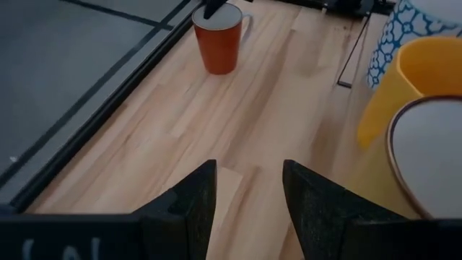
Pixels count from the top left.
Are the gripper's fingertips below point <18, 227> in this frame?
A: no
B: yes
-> A
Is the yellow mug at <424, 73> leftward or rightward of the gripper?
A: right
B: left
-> A
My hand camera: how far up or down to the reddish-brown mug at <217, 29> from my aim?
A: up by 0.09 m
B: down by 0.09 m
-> A
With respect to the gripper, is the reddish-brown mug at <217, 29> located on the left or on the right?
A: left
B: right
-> A
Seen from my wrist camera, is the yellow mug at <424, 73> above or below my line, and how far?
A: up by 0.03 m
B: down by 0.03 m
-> A
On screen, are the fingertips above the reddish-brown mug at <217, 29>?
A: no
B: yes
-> A
